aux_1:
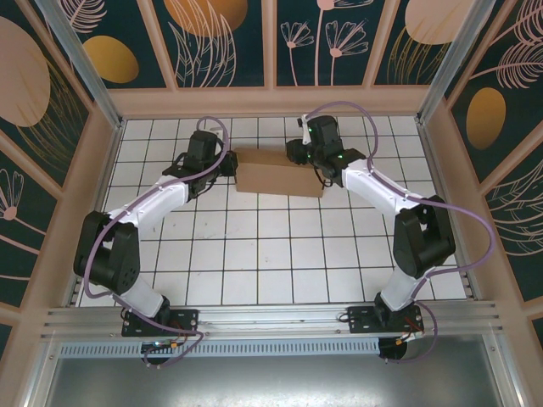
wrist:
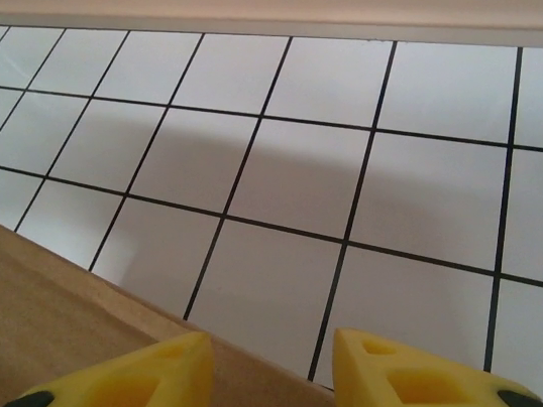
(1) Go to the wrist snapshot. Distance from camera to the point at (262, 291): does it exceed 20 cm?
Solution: Yes
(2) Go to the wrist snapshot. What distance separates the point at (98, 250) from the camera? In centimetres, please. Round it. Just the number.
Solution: 34
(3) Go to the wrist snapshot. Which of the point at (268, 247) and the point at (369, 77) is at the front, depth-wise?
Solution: point at (268, 247)
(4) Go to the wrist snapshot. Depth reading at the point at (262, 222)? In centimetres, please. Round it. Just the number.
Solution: 31
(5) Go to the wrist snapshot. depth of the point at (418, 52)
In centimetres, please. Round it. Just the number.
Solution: 35
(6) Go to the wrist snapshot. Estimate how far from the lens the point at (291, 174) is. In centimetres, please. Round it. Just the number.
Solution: 33
